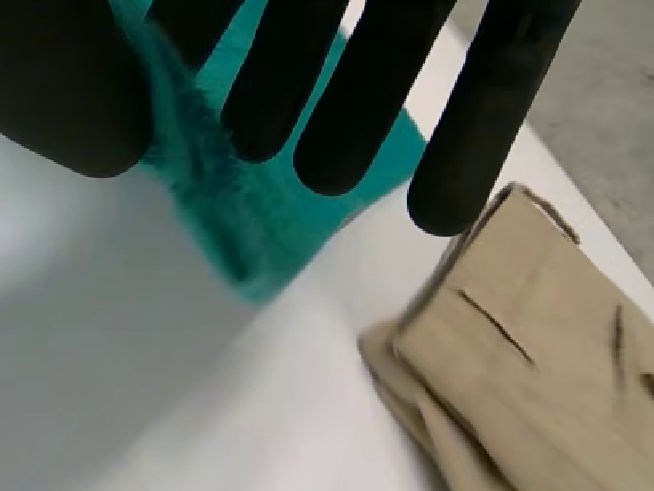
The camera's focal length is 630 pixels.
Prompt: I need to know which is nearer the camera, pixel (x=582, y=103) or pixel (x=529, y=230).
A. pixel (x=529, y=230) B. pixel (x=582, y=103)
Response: A.

